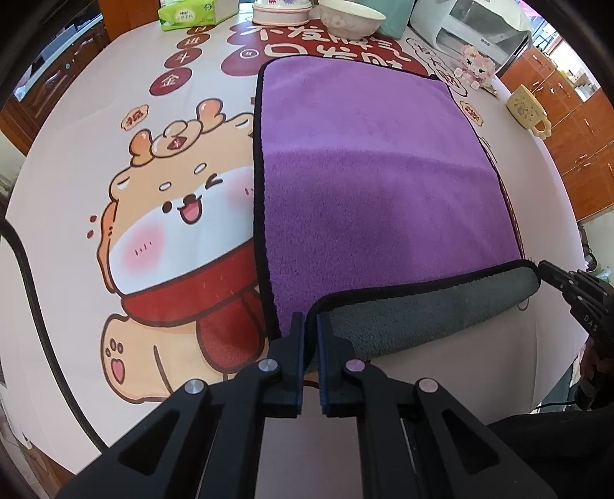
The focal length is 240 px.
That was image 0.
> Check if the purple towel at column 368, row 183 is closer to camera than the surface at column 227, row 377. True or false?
false
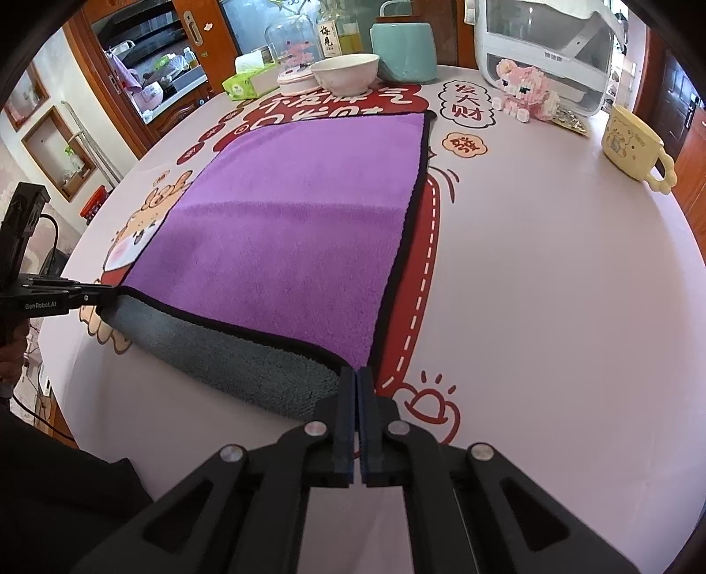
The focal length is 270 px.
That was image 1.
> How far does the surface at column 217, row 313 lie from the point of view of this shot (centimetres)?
Roughly 19 cm from the viewpoint.
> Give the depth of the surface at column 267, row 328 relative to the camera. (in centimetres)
The camera is 17 cm from the surface at column 267, row 328.
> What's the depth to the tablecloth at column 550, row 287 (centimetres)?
The depth is 15 cm.
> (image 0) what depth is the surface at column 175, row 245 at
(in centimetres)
It's about 15 cm away.
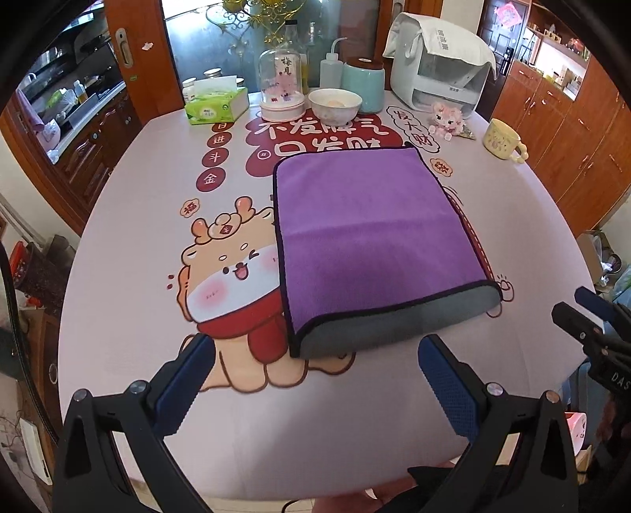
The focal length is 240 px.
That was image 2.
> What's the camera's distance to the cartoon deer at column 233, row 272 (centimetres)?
Its depth is about 30 cm.
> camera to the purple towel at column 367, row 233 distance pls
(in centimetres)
Approximately 32 cm.
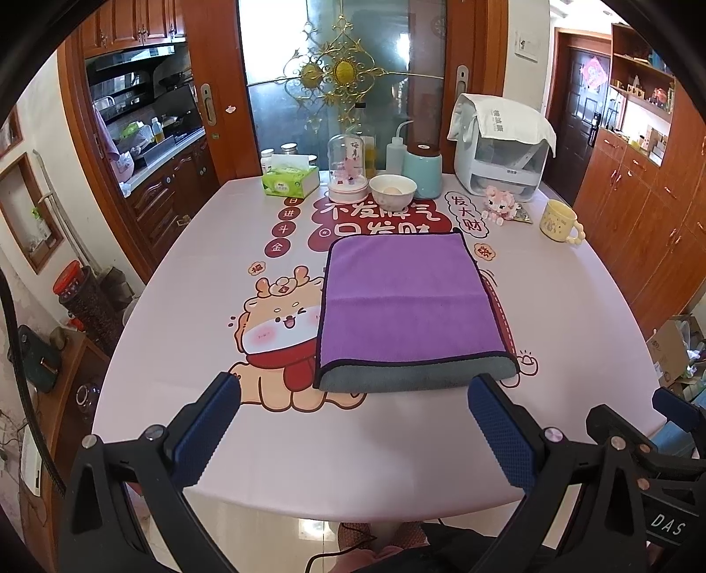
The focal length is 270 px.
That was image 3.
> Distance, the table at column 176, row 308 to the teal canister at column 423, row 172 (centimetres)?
approx 64 cm
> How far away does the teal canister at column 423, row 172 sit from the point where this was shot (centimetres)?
It's 61 cm away.
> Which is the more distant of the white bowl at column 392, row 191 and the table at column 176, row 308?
That's the white bowl.
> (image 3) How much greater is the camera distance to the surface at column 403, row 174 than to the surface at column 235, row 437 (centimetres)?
by 34 cm
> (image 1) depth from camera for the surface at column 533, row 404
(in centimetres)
Depth: 12 cm.
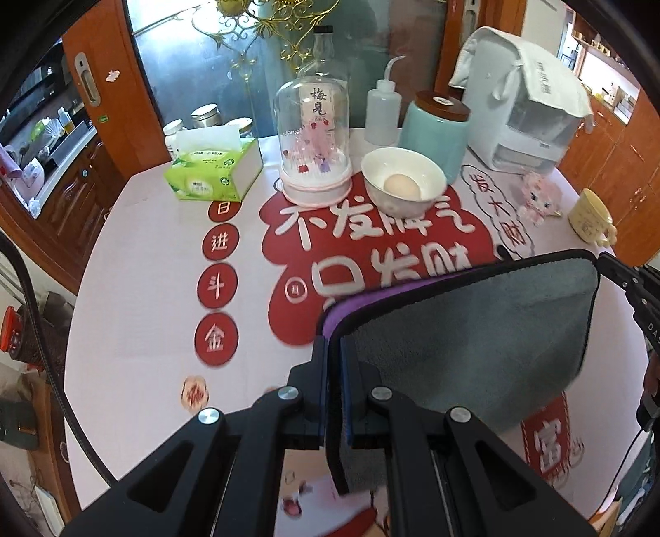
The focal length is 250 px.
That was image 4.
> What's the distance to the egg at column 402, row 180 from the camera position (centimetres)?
About 30 cm.
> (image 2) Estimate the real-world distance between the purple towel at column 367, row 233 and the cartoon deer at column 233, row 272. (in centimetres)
Around 18 cm.
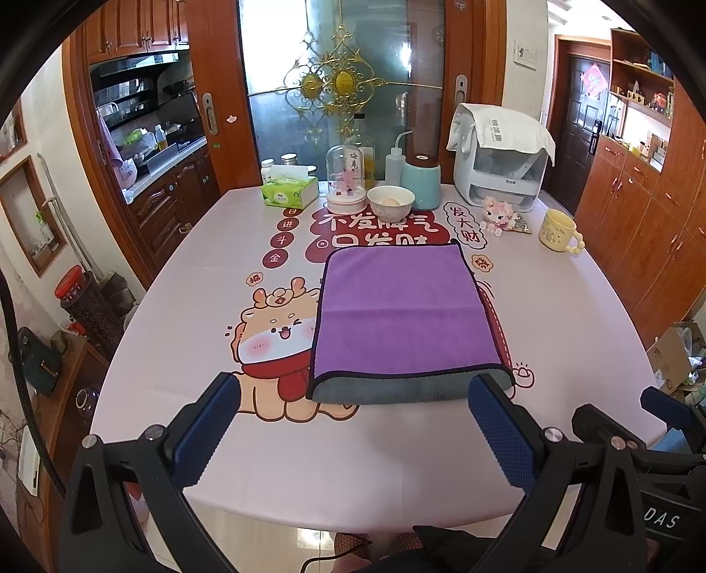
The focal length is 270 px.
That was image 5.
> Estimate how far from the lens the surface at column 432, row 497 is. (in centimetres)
25 cm or so.
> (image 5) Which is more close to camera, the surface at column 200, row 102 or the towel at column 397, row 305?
The towel at column 397, row 305, it seems.
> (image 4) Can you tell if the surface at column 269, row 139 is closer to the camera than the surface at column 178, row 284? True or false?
false
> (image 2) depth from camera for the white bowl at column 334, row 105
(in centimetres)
44 cm.
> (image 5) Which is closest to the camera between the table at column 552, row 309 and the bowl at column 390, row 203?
The table is closer.
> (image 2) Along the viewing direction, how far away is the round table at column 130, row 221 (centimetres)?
The camera is 34 cm from the round table at column 130, row 221.
